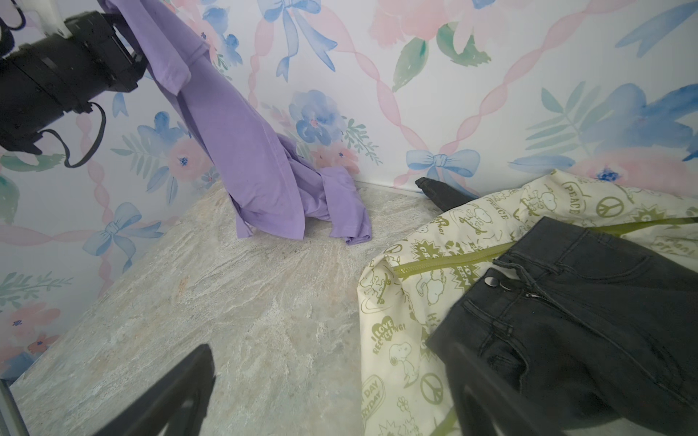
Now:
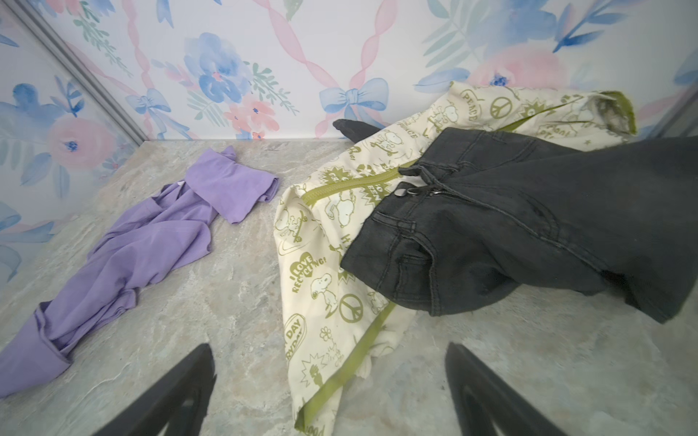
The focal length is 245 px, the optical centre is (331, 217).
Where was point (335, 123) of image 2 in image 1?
[418, 182]
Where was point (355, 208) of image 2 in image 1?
[445, 289]
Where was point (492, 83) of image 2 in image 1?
[600, 176]
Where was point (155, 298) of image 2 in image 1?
[242, 318]
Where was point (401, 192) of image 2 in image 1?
[492, 281]
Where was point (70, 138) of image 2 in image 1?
[184, 155]
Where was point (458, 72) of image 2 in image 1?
[561, 159]
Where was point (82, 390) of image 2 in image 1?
hidden
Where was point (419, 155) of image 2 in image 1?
[510, 239]
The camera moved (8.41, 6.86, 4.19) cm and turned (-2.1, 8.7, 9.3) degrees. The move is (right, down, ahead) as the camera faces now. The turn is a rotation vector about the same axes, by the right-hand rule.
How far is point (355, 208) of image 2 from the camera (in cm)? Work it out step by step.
In image 1: (445, 289)
Lens distortion: small
Without the rotation = (445, 289) rotated by (2.1, -8.7, -9.3) degrees = (410, 260)
Shift in x = 410 - 355 = 55 px
Pixels from centre = 410 - 331 = 79 px
Depth = (focal length × move right - pixels from centre × move ahead) / shift = (245 × 8.41 - 79 × 4.19) / 55 = (2060.45 - 331.01) / 55 = 1729.44 / 55 = 31.4 cm
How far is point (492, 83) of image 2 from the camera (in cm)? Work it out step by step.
In image 1: (600, 176)
Lens distortion: small, but non-square pixels can throw off triangulation
Depth ≈ 41.3 cm
